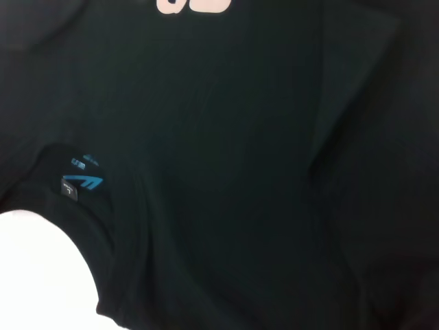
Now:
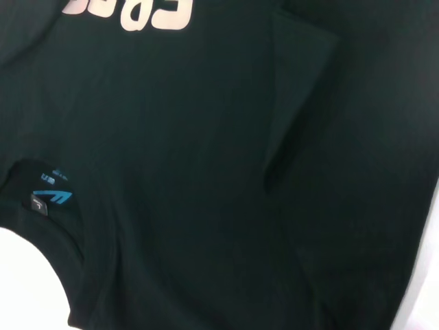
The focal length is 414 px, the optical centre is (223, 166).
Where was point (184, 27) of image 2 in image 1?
[224, 9]
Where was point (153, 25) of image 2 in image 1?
[191, 7]
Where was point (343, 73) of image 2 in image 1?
[400, 60]
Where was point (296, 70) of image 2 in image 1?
[348, 56]
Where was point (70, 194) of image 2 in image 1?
[101, 179]
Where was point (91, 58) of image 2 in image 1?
[125, 42]
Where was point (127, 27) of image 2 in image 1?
[163, 9]
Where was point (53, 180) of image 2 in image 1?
[83, 165]
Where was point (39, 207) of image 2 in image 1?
[69, 192]
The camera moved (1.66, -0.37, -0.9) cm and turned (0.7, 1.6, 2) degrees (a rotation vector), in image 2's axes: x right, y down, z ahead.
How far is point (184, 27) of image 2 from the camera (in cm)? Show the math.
Match in image 1: (224, 9)
Lens distortion: small
Corrected for the turn = (224, 9) rotated by (-0.7, -1.6, -2) degrees = (207, 15)
Disparity in x = 207 - 184 = 23 px
Pixels from centre = 207 - 223 = -16 px
Depth = (focal length · move right - pixels from centre · move ahead) / disparity = (414 · 1.66 - (-16) · (-0.9)) / 23 = (687.24 - 14.4) / 23 = 672.84 / 23 = 29.3 cm
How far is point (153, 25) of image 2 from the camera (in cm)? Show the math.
Match in image 1: (191, 7)
Lens distortion: small
Corrected for the turn = (191, 7) rotated by (-0.7, -1.6, -2) degrees = (174, 14)
Disparity in x = 174 - 153 = 21 px
Pixels from centre = 174 - 223 = -49 px
Depth = (focal length · move right - pixels from centre · move ahead) / disparity = (414 · 1.66 - (-49) · (-0.9)) / 21 = (687.24 - 44.1) / 21 = 643.14 / 21 = 30.6 cm
